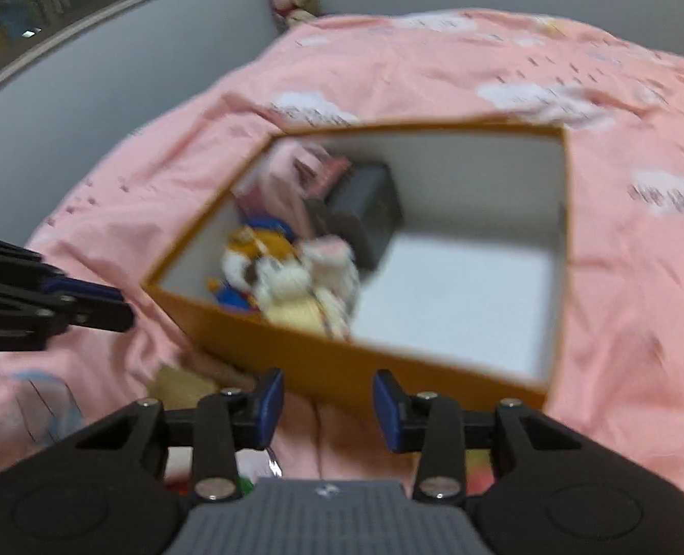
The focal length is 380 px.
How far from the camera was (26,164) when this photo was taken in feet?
3.29

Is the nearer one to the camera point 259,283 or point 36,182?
point 259,283

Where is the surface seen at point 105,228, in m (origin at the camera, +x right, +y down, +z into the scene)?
(-0.237, -0.051, 0.332)

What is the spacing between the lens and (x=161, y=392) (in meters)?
0.28

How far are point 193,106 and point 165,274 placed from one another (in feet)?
1.98

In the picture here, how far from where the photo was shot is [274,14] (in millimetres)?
1834

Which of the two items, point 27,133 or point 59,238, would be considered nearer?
point 59,238

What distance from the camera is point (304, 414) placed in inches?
11.76

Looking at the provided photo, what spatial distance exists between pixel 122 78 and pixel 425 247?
1.54 m

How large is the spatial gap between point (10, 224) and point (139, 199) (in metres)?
1.15

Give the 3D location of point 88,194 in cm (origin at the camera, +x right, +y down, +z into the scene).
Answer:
(-46.5, -15.7, 58.4)

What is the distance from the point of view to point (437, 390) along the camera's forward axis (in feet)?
0.59

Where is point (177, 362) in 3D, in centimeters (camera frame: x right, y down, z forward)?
(-15.4, 8.0, 33.3)

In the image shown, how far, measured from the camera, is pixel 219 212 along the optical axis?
342mm

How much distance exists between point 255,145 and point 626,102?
63.0 centimetres

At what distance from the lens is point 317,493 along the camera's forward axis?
52 millimetres

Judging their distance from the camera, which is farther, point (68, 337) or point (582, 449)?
point (68, 337)

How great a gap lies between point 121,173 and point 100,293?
0.50 meters

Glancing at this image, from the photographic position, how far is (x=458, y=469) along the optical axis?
0.204ft

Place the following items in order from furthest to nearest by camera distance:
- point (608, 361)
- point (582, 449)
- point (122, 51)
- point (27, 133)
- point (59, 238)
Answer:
point (122, 51) > point (27, 133) > point (59, 238) > point (608, 361) > point (582, 449)

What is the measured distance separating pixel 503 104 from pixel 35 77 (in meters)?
1.49

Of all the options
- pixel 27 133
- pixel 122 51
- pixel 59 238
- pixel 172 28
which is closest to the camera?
pixel 59 238

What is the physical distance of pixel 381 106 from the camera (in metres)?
0.55
